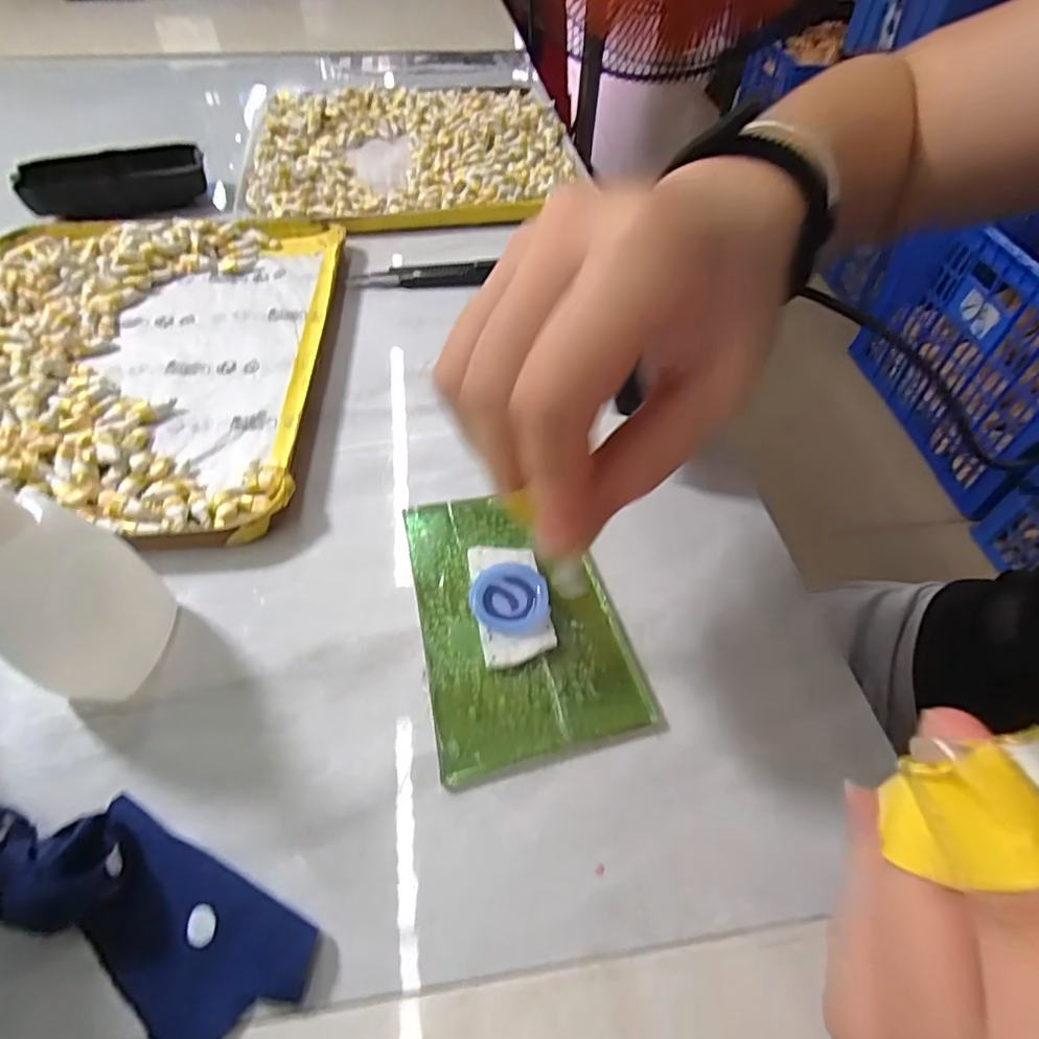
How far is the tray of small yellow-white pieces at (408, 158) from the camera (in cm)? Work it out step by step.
Opposite edges: (247, 158), (579, 160)
Physical size: about 25.1 cm
Size in the image = sqrt((579 - 247)^2 + (160 - 158)^2) = 332 px
Focal length: about 590 px
Depth = focal length * physical size / size in the image = 590 * 25.1 / 332 = 44.6 cm
